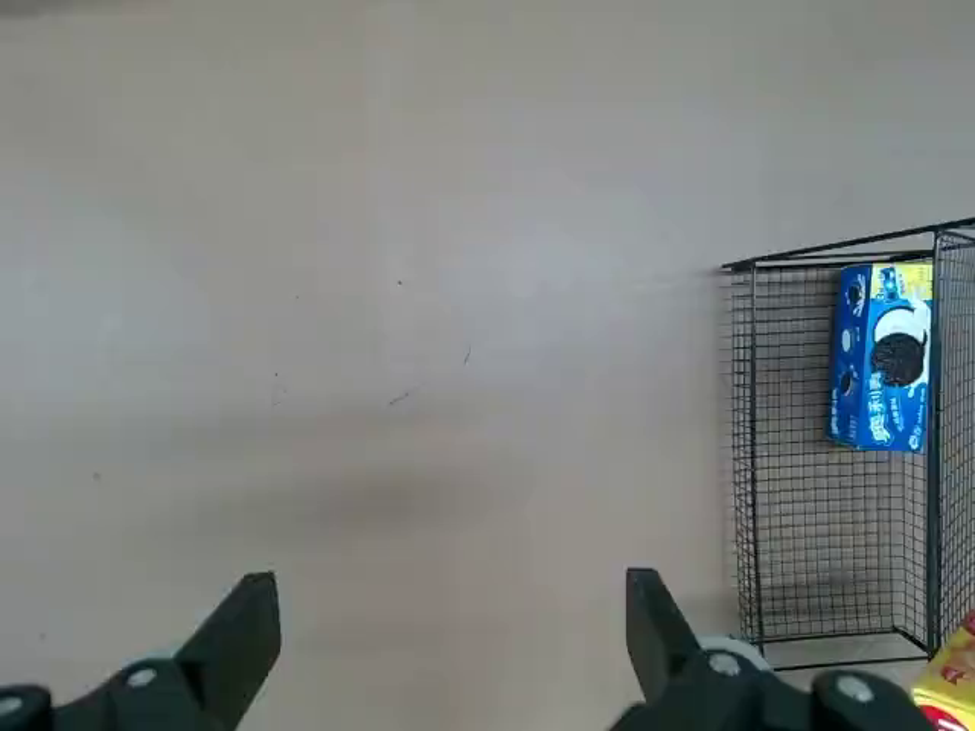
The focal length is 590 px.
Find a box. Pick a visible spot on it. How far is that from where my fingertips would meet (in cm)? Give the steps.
Where the fingertips would meet: pixel (457, 574), depth ≈ 15.6 cm
Box: pixel (881, 323), depth ≈ 53.6 cm
Forward = object depth - fingertip depth = 53.6 - 15.6 = 38.0 cm
Right of the fingertips ≈ 36.7 cm
Down from the fingertips ≈ -9.5 cm
Straight-line distance = sqrt(forward^2 + right^2 + down^2) = sqrt(38.0^2 + 36.7^2 + (-9.5)^2) = 53.7 cm
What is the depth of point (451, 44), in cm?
57.0
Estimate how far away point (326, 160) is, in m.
0.576
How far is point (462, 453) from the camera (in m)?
0.600
